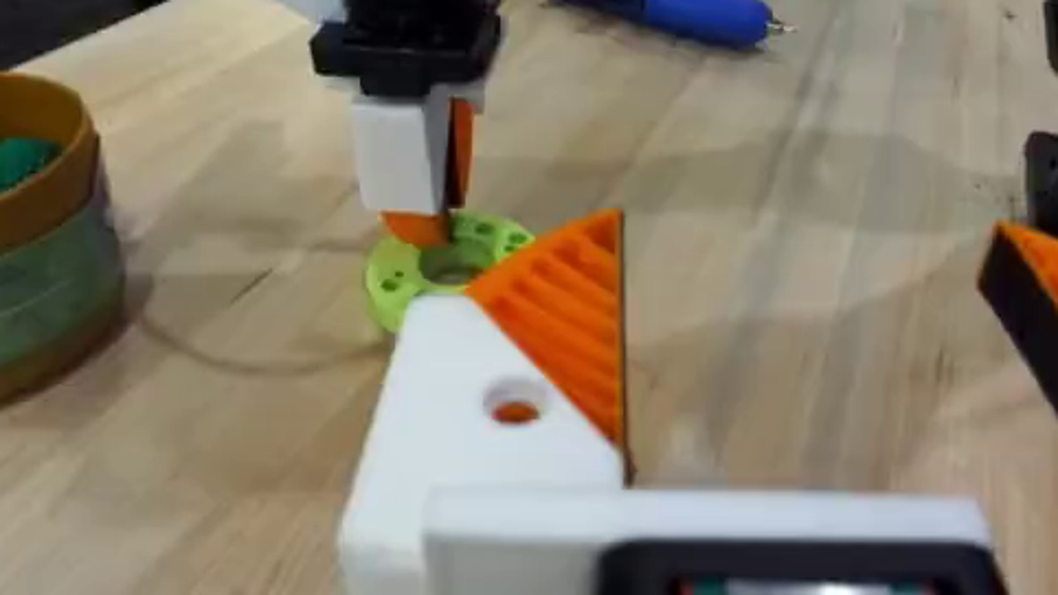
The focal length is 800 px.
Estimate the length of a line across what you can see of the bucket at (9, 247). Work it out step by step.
Physical size ≈ 14.8 cm
Edge pixels: (24, 75), (24, 394)
Apparent size = 394 − 75 = 319 px
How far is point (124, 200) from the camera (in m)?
0.463
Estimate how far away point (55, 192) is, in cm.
32.0
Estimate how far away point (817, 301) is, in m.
0.421
